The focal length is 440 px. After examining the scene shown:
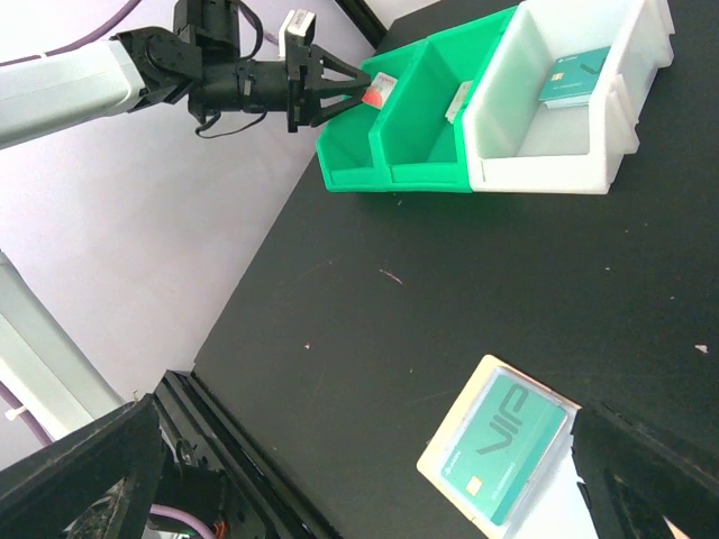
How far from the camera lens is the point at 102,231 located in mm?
637

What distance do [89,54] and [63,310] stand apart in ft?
1.27

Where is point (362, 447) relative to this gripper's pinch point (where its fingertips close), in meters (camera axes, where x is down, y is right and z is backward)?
(0.123, 0.004, -0.292)

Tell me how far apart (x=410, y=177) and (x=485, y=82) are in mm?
119

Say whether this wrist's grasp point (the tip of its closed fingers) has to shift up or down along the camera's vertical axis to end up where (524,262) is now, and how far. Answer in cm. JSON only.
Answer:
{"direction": "up", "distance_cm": 4.1}

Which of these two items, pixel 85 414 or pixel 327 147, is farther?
pixel 327 147

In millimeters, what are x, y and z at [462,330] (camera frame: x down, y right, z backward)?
(51, 92, -376)

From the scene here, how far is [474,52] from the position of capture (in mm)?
483

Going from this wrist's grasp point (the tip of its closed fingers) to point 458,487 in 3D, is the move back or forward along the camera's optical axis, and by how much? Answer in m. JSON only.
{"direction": "forward", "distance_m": 0.209}

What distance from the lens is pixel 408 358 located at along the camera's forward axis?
401 millimetres

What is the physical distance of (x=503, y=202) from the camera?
41.4cm

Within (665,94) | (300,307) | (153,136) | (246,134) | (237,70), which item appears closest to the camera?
(665,94)

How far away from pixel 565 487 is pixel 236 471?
33.9 centimetres

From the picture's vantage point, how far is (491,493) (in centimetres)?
28.9

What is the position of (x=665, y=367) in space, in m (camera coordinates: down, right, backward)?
(0.059, 0.189, -0.264)

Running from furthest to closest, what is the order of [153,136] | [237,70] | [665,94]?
[153,136]
[237,70]
[665,94]

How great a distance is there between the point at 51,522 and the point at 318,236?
0.56 meters

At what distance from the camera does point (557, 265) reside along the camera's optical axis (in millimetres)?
346

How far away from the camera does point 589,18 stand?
38.4 cm

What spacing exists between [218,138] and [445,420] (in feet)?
1.88

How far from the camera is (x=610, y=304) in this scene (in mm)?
303

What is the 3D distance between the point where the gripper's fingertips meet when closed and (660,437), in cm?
5.3

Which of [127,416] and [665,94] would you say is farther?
[665,94]

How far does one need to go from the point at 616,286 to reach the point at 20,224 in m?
0.69

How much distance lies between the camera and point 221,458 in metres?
0.50

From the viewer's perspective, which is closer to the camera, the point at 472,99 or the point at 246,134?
the point at 472,99

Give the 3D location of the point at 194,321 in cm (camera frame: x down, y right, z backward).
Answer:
(8.6, -26.9, -73.8)
